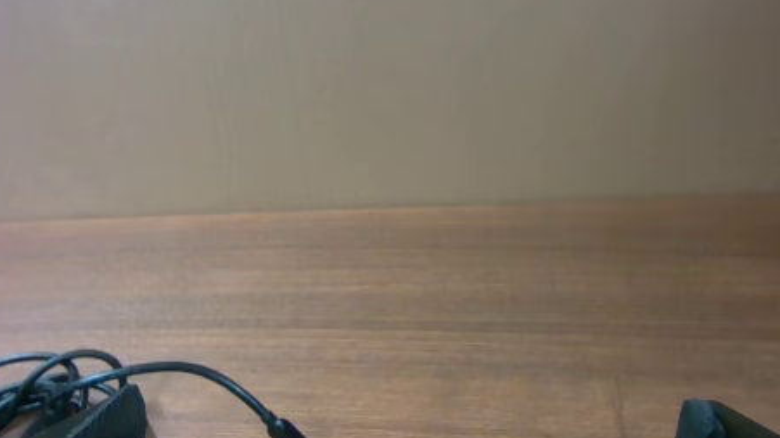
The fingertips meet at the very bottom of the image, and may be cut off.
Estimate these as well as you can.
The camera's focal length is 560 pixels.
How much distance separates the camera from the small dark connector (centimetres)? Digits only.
32.1

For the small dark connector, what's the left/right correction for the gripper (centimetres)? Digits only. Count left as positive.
7.9

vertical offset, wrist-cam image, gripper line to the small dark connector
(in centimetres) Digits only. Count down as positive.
17.2

